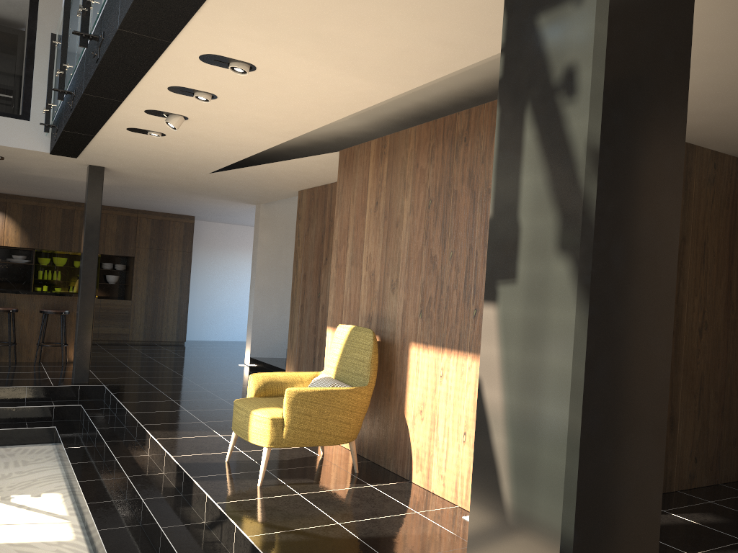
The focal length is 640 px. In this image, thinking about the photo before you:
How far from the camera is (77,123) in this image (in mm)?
5614

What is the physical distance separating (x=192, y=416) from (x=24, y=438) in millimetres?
2049

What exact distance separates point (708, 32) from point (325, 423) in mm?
3276

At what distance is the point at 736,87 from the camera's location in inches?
144

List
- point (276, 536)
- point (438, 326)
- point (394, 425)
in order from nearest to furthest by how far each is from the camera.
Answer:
point (276, 536) < point (438, 326) < point (394, 425)

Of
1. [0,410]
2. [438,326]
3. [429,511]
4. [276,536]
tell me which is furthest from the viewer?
[0,410]

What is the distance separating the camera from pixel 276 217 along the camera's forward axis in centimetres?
1069

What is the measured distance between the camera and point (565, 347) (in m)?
0.75

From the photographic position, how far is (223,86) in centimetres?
431

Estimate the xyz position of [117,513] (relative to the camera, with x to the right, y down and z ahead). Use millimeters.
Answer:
(-1839, 1665, 4667)

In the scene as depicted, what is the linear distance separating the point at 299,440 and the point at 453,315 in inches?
54.6

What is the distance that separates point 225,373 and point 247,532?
20.4 ft

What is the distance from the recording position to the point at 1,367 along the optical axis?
8.68 m

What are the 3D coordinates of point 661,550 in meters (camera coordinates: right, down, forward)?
(1.70, 1.54, 3.71)

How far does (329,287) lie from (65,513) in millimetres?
3795

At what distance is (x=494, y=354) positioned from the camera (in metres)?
0.85

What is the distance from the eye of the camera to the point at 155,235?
1299 cm

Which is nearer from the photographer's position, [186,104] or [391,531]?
[391,531]

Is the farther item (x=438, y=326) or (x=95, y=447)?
(x=95, y=447)

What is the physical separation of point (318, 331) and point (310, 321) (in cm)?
27

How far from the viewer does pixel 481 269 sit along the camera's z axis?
4197 mm

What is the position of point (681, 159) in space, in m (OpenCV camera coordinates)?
(0.40, -0.16, 0.81)

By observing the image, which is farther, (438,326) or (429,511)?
(438,326)
